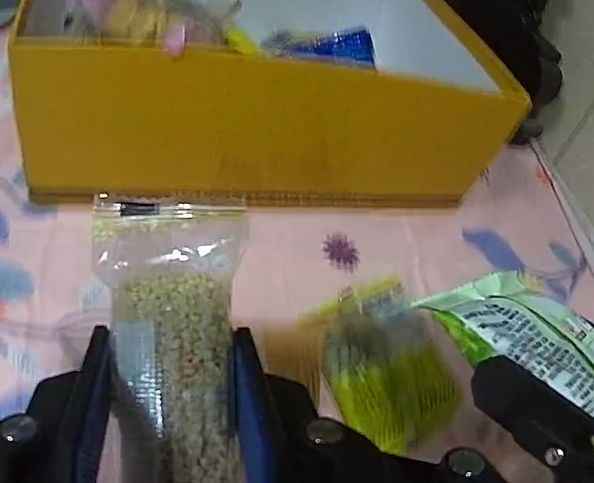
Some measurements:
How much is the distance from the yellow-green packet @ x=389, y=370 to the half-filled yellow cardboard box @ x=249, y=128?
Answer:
0.154 m
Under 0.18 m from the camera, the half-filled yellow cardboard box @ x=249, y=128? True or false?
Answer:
false
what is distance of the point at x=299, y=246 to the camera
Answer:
0.313 m
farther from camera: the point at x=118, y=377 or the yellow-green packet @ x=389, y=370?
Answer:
the yellow-green packet @ x=389, y=370
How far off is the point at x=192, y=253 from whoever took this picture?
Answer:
0.137 m
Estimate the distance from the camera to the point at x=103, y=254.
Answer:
0.128 m
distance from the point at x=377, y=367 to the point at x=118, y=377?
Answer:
0.178 m
